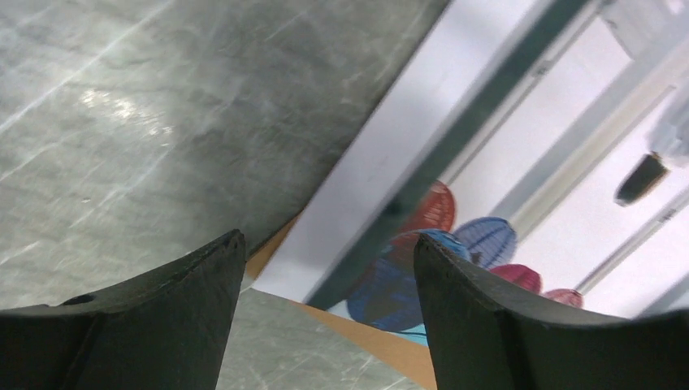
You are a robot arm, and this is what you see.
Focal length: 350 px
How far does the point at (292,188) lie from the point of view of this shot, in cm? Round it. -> Around 15 cm.
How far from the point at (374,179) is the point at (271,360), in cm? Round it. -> Around 12 cm.
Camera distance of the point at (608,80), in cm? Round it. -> Around 15 cm.
